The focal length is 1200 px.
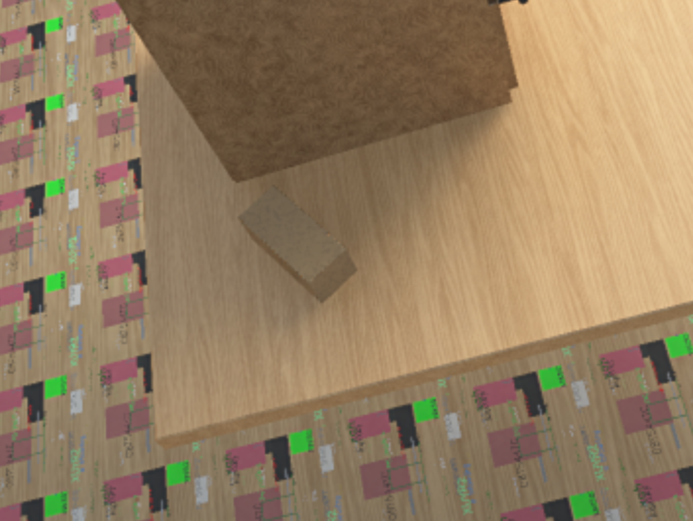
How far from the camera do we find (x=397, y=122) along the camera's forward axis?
51.45 inches

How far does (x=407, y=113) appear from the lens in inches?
50.97

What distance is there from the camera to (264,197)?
127.4 cm

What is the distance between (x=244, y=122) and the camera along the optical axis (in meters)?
1.263
